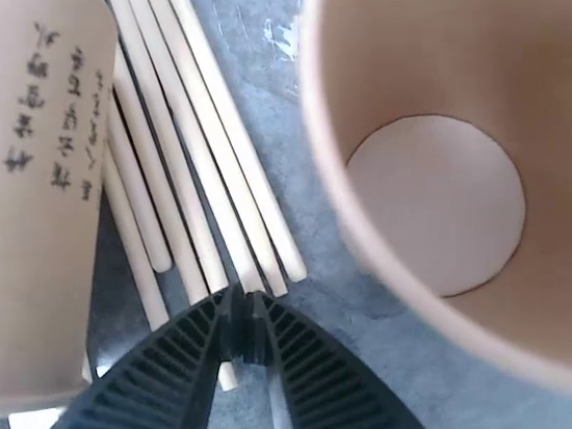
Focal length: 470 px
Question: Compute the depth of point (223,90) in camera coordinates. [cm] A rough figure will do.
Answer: Roughly 14 cm.

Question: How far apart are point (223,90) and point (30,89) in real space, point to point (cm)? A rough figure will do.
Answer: Roughly 6 cm.

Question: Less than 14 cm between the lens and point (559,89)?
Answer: Yep.

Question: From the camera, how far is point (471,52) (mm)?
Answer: Roughly 108 mm.

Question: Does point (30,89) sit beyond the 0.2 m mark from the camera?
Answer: Nope.

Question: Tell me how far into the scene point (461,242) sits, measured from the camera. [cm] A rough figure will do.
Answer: Roughly 14 cm.

